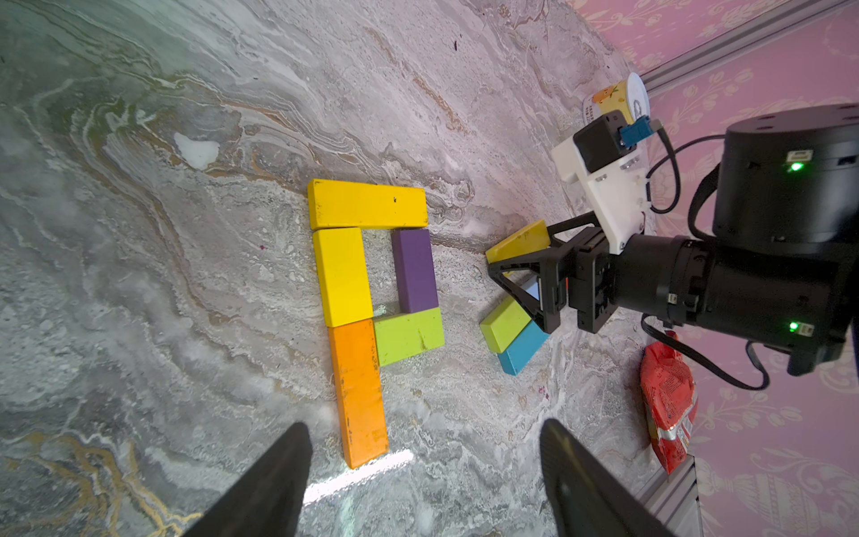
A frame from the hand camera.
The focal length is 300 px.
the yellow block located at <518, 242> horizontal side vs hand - Right.
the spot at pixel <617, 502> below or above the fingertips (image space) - Below.
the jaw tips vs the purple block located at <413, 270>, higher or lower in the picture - Lower.
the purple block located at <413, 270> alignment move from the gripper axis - Left 0.010 m; down 0.022 m.
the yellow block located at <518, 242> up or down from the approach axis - Down.
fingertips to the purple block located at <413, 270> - 0.148 m.
